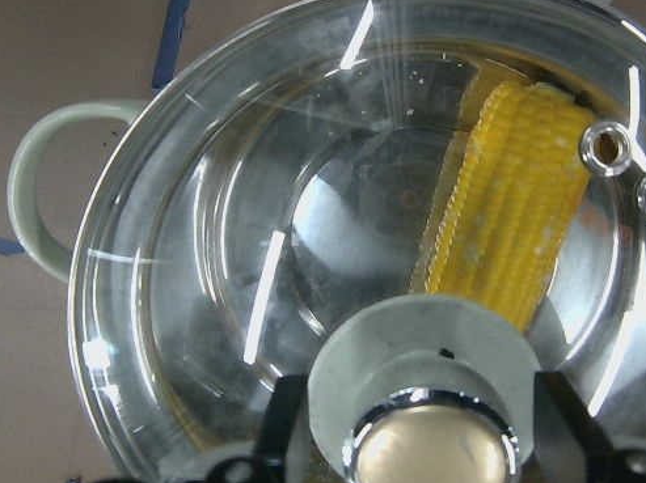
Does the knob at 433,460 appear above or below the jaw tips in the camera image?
below
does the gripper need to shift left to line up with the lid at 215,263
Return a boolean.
true
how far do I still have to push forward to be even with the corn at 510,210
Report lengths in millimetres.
80
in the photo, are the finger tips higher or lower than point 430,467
higher
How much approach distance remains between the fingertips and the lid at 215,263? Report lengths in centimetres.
9.6
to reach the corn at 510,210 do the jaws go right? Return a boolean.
true
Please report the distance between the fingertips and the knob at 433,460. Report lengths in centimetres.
1.5
